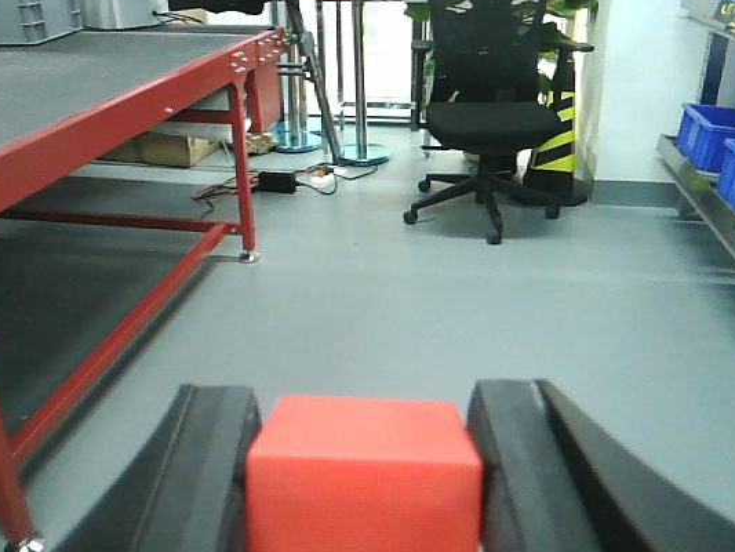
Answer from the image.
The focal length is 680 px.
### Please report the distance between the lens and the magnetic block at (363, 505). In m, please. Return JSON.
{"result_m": 0.09}

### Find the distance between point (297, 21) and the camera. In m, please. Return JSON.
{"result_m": 2.61}

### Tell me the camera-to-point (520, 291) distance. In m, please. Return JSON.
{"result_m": 2.25}

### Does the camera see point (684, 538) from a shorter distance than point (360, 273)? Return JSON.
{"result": true}

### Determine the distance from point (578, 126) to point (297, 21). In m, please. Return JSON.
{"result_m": 1.40}

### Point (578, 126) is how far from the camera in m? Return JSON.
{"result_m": 3.15}

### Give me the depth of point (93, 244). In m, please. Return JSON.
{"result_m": 2.65}

